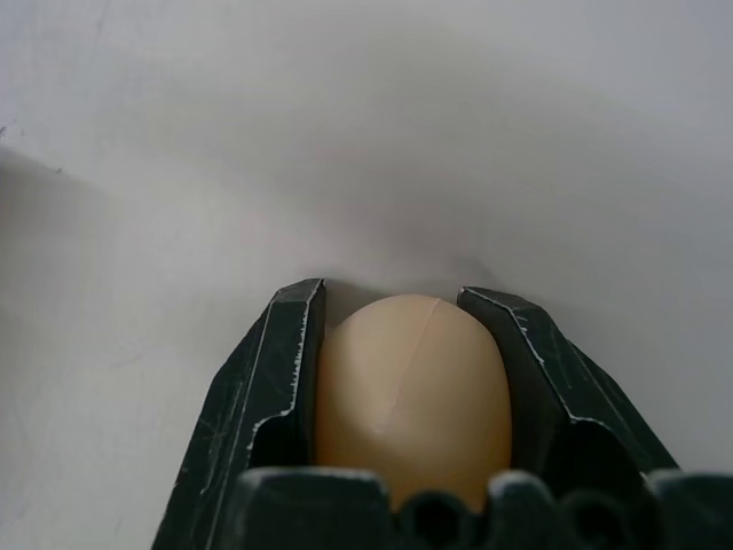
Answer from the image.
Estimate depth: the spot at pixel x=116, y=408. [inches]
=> 3.9 in.
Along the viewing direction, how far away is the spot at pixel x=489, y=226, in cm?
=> 10.7 cm.
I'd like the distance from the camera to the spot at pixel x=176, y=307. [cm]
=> 10.4 cm.
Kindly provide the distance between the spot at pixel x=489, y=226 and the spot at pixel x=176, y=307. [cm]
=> 7.5 cm.
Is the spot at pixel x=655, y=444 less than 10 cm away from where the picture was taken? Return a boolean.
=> True
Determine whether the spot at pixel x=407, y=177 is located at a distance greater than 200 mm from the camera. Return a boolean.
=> False
